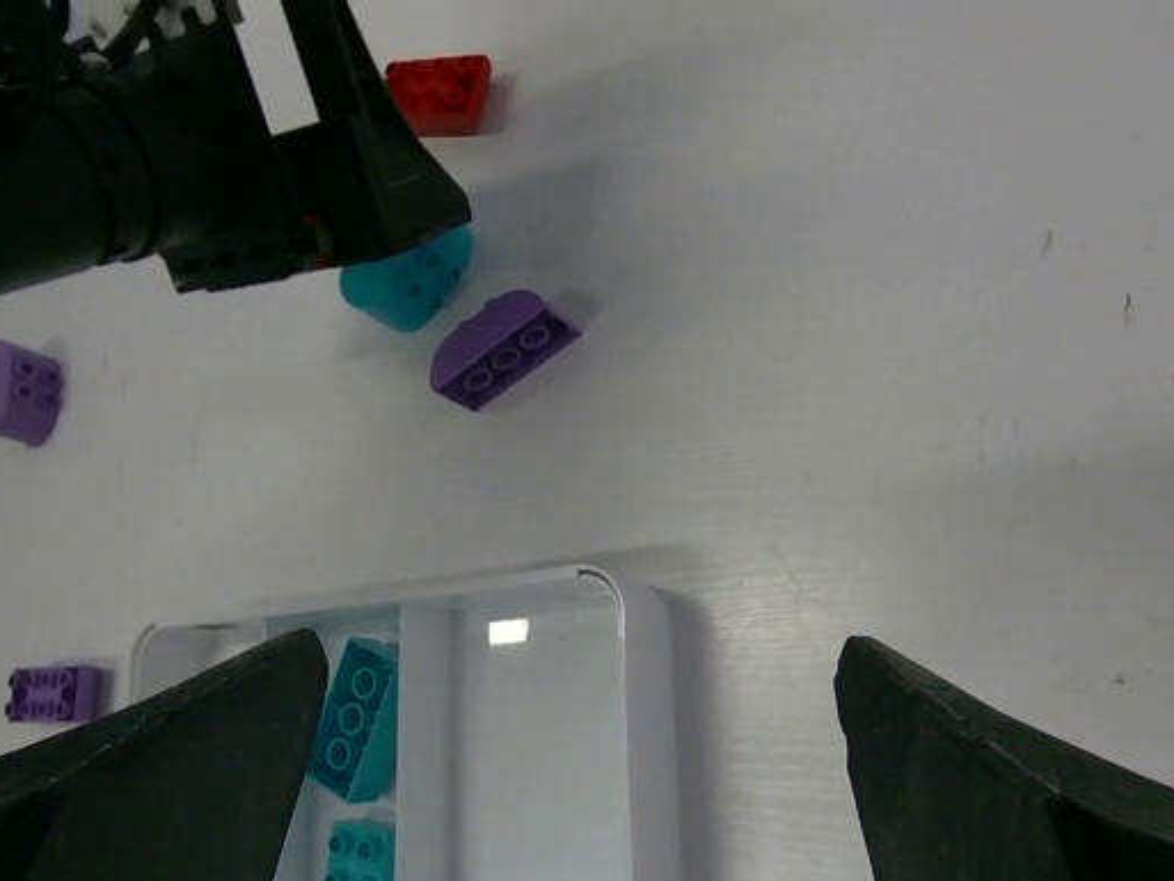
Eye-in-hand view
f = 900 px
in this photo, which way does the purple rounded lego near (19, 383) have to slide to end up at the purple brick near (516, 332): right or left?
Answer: right
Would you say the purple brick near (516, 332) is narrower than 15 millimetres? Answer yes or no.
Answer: no
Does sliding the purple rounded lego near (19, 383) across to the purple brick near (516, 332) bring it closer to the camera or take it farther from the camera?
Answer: closer
